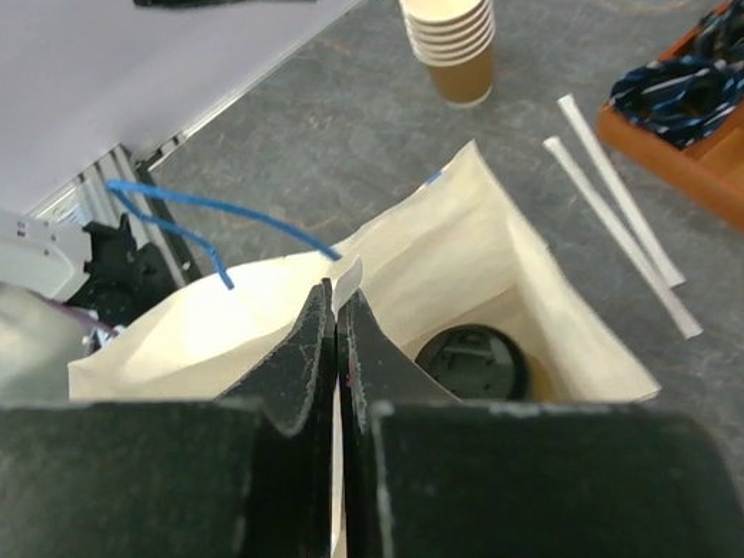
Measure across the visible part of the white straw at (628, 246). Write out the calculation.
True size ≈ 23.9 cm
Edges: (547, 139), (695, 334)
Size in pixels = √((695 - 547)² + (334 - 139)²) = 245 px
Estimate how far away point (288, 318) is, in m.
0.35
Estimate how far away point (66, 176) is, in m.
0.85
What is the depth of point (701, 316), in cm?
47.4
